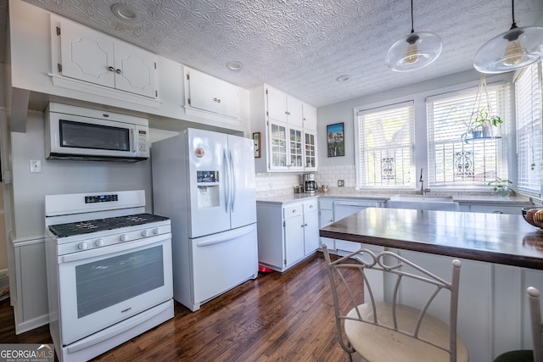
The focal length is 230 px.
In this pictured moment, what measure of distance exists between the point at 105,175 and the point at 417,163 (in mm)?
3860

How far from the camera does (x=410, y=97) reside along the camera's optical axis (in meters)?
3.28

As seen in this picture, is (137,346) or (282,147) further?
(282,147)

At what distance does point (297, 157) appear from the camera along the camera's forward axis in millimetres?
3646

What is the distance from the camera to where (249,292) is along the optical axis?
2410 mm

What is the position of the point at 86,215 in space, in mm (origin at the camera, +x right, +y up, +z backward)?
(-1644, -309, -2027)

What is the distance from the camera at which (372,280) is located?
1.23 metres

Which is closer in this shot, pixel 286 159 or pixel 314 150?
pixel 286 159

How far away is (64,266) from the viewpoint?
1.45 m

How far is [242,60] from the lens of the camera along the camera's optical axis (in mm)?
2359

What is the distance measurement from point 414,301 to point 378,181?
274cm

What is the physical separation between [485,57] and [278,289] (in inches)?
96.0

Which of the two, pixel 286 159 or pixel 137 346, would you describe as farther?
pixel 286 159

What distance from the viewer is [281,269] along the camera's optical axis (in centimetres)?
283

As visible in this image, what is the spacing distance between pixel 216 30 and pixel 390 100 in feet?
8.93

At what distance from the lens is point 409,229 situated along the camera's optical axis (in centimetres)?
114

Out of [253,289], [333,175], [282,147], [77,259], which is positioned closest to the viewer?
[77,259]

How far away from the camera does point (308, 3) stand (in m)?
1.62

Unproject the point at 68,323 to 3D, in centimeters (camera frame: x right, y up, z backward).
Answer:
(-130, -91, -146)

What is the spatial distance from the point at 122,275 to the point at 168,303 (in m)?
0.49

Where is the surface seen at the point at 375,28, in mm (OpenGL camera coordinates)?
(877, 1289, -1929)

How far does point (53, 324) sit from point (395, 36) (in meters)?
3.66

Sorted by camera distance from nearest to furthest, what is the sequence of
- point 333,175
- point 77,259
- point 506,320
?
point 506,320 < point 77,259 < point 333,175
